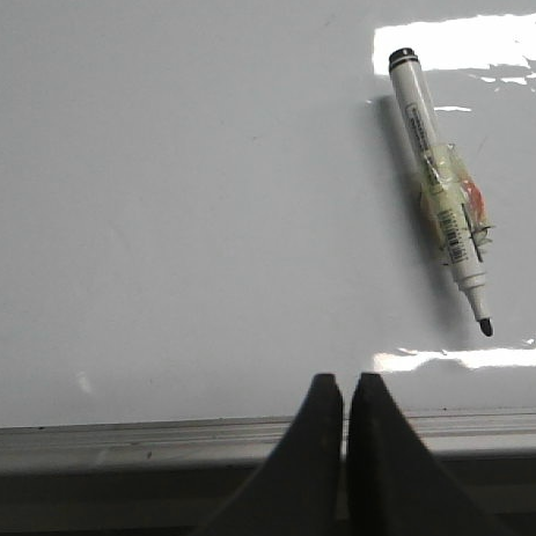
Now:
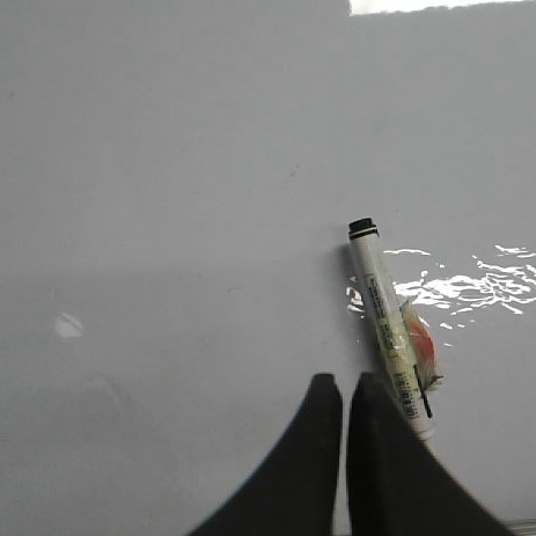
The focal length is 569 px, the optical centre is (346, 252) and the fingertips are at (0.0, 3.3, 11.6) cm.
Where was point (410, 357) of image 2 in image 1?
[457, 194]
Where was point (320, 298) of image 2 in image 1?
[355, 149]
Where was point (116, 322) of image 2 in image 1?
[125, 164]
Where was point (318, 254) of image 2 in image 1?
[355, 104]
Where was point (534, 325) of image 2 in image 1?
out of view
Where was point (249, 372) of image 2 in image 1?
[271, 225]
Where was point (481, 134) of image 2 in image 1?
out of view
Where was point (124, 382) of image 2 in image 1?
[131, 230]
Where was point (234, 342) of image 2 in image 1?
[256, 192]
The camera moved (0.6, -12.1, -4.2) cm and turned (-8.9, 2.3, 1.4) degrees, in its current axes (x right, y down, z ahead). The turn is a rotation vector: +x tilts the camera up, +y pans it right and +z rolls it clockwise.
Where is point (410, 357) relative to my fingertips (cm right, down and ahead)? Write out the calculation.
Match in image 1: (457, 194)
Lens distortion: small
Corrected for the turn = (457, 194) rotated by (8.9, -2.3, -1.4) degrees = (434, 101)
Disparity in y = 101 − 357 = -256 px
Pixels from centre = 101 − 252 = -151 px
Depth = (focal length × move down − pixels from centre × move ahead) ÷ disparity = (569 × (-12.1) − (-151) × (-4.2)) ÷ (-256) = (-6884.9 − 634.2) ÷ (-256) = -7519.1 ÷ (-256) = 29.4 cm
Right of the camera = (x − centre x) × depth ÷ focal length = (410 − 346) × 29.4 ÷ 569 = 3.3 cm
Down from the camera = (y − centre y) × depth ÷ focal length = (357 − 252) × 29.4 ÷ 569 = 5.4 cm
From the fingertips = (right, down, depth) − fingertips = (3.3, 5.4, 29.4) − (0.0, 3.3, 11.6) = (3.3, 2.1, 17.8) cm
Between the fingers? no
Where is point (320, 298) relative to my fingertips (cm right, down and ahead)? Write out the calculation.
Match in image 1: (355, 149)
Lens distortion: small
Corrected for the turn = (355, 149) rotated by (8.9, -2.3, -1.4) degrees = (328, 54)
Disparity in y = 54 − 298 = -244 px
Pixels from centre = 54 − 252 = -198 px
Depth = (focal length × move down − pixels from centre × move ahead) ÷ disparity = (569 × (-12.1) − (-198) × (-4.2)) ÷ (-244) = (-6884.9 − 831.6) ÷ (-244) = -7716.5 ÷ (-244) = 31.6 cm
Right of the camera = (x − centre x) × depth ÷ focal length = (320 − 346) × 31.6 ÷ 569 = -1.4 cm
Down from the camera = (y − centre y) × depth ÷ focal length = (298 − 252) × 31.6 ÷ 569 = 2.6 cm
From the fingertips = (right, down, depth) − fingertips = (-1.4, 2.6, 31.6) − (0.0, 3.3, 11.6) = (-1.4, -0.7, 20.0) cm
Between the fingers? no
